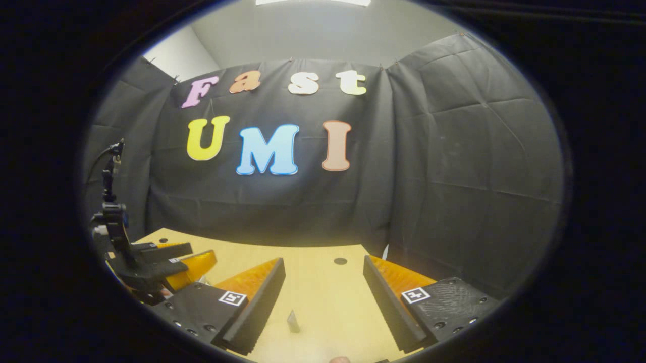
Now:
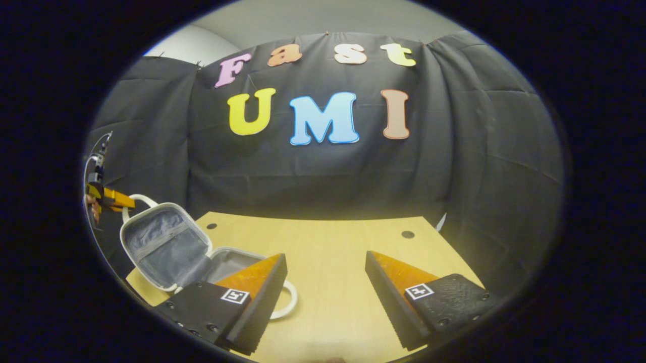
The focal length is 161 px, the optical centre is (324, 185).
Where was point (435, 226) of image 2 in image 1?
[380, 253]
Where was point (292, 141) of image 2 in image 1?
[238, 170]
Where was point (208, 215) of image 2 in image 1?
[161, 230]
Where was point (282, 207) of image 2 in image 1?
[227, 232]
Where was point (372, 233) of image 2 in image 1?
[305, 260]
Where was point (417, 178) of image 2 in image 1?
[356, 207]
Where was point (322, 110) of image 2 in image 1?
[266, 141]
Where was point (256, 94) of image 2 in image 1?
[213, 120]
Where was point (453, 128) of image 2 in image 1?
[397, 157]
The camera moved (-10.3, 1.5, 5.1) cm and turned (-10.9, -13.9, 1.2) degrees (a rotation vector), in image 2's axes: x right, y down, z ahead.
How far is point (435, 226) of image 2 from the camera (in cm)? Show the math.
Match in image 1: (380, 253)
Lens distortion: too large to triangulate
Depth by eye ~ 74.4 cm
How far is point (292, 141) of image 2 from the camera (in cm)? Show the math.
Match in image 1: (238, 170)
Lens distortion: too large to triangulate
Depth by eye ~ 74.4 cm
